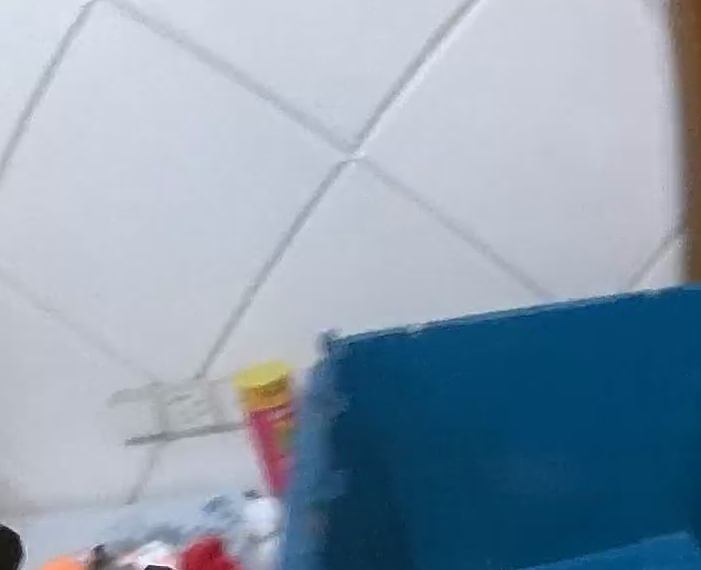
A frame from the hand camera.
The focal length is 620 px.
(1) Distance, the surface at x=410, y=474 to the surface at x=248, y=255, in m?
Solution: 0.379
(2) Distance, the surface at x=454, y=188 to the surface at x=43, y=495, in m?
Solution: 0.828
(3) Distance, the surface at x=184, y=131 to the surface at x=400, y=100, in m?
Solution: 0.279
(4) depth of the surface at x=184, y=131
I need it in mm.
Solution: 781
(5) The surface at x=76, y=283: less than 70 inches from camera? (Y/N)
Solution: Y
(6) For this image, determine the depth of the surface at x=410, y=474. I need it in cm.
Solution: 58.9
